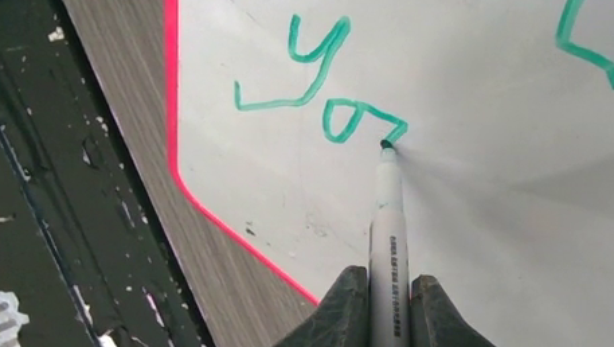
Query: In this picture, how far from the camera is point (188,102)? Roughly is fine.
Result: 10 inches
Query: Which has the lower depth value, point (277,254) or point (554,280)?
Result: Point (554,280)
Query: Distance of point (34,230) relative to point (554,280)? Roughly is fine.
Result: 12 inches
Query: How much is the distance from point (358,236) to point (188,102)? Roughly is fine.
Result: 3 inches
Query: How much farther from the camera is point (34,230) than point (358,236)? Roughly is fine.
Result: 5 inches
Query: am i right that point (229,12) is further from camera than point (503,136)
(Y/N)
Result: Y
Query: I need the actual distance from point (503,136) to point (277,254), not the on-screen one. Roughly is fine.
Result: 7 inches
